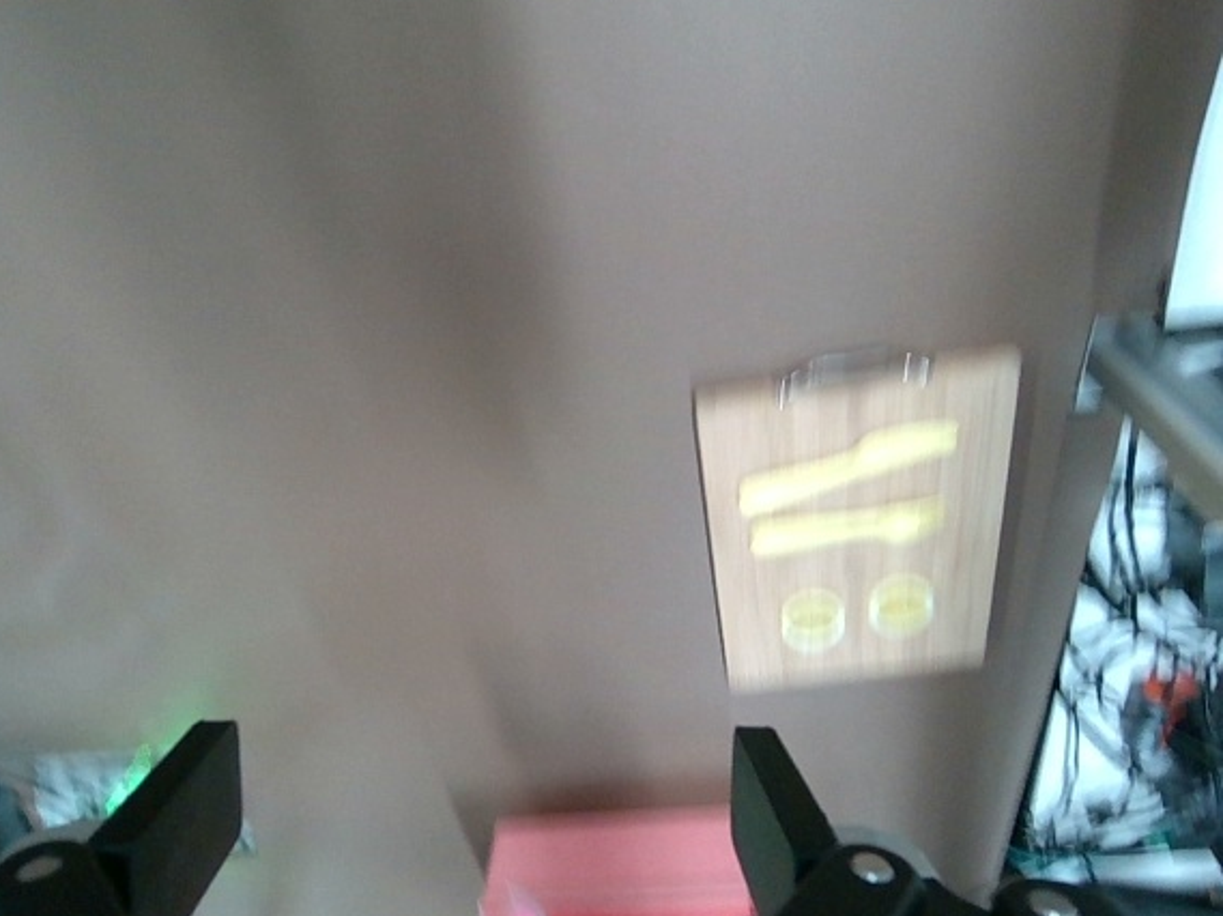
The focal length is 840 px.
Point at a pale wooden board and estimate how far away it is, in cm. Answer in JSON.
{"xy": [746, 435], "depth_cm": 66.0}
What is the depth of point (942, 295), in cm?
58.9
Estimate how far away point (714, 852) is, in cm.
94.0
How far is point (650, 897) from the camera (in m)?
0.92
